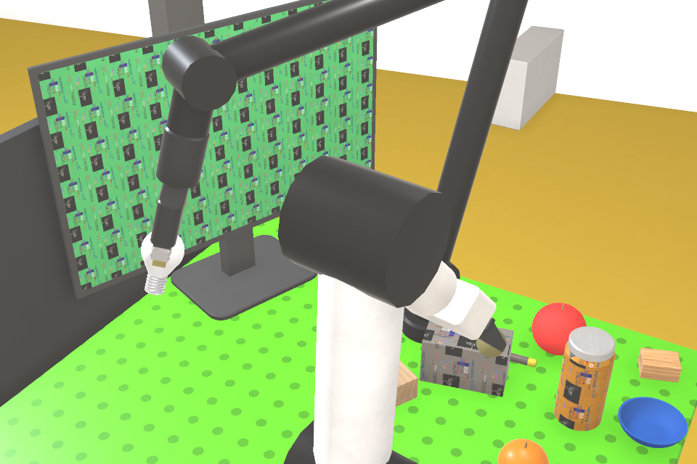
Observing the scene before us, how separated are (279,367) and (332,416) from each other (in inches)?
19.61

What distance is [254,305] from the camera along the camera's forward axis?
4.743 ft

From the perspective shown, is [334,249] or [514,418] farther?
[514,418]

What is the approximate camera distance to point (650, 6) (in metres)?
3.792

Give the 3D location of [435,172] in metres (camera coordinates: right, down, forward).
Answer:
(0.349, -0.238, 3.463)

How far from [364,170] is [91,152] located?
59.9cm

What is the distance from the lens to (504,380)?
49.22 inches

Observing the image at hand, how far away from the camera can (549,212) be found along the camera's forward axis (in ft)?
10.522

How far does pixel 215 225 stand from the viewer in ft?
4.672

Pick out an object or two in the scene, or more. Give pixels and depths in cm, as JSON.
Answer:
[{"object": "box", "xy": [462, 362], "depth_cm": 125.4}, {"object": "jar", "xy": [584, 378], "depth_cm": 115.3}]

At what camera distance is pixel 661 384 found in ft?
4.236

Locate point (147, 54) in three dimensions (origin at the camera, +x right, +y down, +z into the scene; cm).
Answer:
(-28.2, -24.9, 120.9)

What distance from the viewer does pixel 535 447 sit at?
3.625 feet

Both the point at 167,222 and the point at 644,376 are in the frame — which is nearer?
the point at 167,222

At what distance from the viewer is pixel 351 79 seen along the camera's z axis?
4.872 ft

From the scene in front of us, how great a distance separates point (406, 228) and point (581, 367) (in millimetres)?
543

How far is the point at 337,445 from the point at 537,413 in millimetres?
485

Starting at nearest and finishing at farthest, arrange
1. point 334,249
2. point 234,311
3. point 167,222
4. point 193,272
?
1. point 334,249
2. point 167,222
3. point 234,311
4. point 193,272
